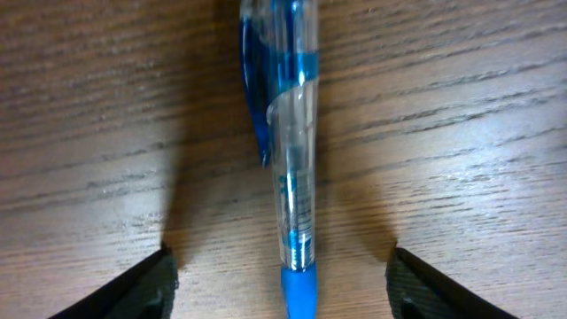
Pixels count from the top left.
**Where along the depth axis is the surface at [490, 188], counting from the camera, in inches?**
3.3 inches, roughly.

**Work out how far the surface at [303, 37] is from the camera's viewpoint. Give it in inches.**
2.2 inches.

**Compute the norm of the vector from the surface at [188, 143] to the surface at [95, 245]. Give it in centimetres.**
Approximately 5.5 centimetres.

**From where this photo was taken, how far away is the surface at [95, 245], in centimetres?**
The camera is 9.7 centimetres from the surface at [95, 245].

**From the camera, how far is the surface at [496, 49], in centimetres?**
Depth: 6.4 centimetres.

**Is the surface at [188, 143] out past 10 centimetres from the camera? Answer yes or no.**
No.

